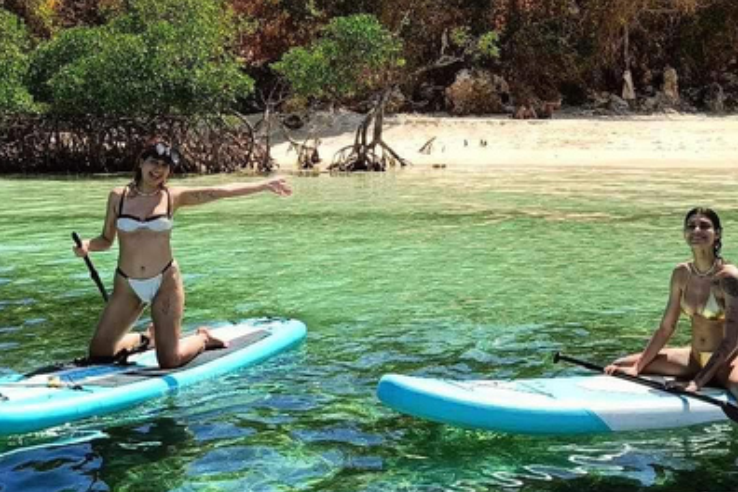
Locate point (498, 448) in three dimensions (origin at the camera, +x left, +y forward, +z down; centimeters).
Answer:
(-68, 564, 107)

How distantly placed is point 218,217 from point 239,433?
1256 centimetres

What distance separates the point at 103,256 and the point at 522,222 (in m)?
6.08

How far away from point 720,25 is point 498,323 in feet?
87.1

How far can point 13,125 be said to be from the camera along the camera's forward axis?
28.4m

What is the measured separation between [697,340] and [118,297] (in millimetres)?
3482

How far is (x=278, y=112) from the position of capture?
33180mm

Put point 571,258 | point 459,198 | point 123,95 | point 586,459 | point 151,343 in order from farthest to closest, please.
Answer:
1. point 123,95
2. point 459,198
3. point 571,258
4. point 151,343
5. point 586,459

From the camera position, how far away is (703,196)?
762 inches

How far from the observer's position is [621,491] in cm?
501

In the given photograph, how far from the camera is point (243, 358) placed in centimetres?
705

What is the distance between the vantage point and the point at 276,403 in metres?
6.54

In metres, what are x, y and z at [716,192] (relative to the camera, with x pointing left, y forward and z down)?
(-6.33, 19.97, -0.96)

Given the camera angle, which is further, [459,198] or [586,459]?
[459,198]

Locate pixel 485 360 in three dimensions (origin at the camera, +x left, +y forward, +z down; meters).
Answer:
(-0.80, 7.45, 0.80)

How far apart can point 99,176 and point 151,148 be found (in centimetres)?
2155

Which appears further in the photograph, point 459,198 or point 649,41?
point 649,41

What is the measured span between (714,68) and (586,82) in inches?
150

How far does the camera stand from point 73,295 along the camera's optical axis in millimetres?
10392

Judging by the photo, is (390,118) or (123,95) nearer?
(123,95)

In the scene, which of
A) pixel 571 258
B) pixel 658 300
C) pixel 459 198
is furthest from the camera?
pixel 459 198

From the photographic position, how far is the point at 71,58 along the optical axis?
2710 cm

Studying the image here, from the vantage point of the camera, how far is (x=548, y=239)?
45.8 ft
